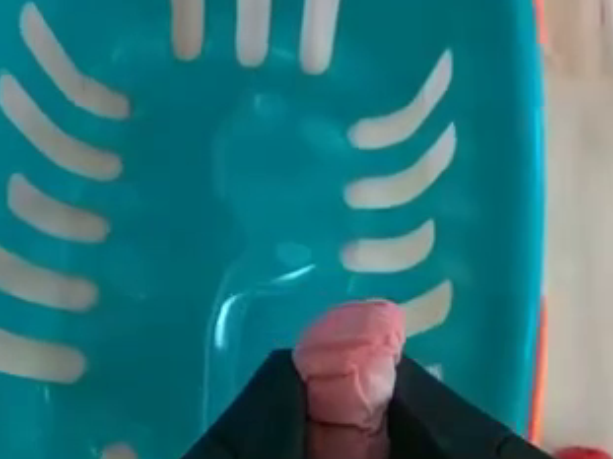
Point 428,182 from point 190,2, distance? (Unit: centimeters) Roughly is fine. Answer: ~11 centimetres
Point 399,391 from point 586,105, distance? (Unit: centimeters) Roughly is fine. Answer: ~23 centimetres
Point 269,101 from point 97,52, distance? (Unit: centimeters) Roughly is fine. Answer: ~7 centimetres
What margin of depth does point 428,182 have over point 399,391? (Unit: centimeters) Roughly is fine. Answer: ~14 centimetres
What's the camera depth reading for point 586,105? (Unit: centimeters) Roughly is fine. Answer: ~28 centimetres
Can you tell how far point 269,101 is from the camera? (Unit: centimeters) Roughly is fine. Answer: ~26 centimetres
